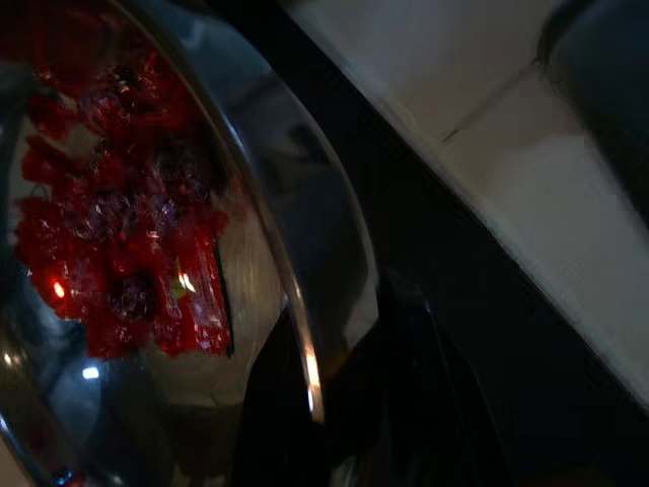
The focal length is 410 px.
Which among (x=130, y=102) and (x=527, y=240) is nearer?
(x=130, y=102)

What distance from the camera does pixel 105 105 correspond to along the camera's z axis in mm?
129

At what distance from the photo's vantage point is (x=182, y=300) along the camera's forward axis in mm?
145

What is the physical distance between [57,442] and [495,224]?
0.628 m

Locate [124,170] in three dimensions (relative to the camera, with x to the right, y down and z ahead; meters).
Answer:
(-0.068, -0.024, 0.137)

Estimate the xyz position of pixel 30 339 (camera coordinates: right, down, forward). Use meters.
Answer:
(-0.134, 0.043, 0.186)

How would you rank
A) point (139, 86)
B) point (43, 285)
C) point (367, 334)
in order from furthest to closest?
point (43, 285)
point (139, 86)
point (367, 334)

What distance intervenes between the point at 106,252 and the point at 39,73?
0.211 feet

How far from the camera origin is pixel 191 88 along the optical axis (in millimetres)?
65

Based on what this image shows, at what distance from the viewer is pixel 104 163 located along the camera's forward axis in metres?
0.142

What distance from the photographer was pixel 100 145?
141 millimetres

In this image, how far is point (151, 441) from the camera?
0.172m

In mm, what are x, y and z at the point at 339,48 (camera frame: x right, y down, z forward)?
(18, -298, 631)

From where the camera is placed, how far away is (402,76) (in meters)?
0.618

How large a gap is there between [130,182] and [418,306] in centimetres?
10.7

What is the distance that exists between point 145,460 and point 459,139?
1.926 ft

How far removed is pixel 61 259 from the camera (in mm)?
165

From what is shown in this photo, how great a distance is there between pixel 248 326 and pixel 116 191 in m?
0.065

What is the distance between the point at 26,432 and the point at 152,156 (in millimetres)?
140

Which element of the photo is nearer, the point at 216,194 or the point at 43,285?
the point at 216,194

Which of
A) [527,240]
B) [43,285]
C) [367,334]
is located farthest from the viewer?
[527,240]

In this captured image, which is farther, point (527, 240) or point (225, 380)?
point (527, 240)

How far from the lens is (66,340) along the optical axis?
0.603 feet
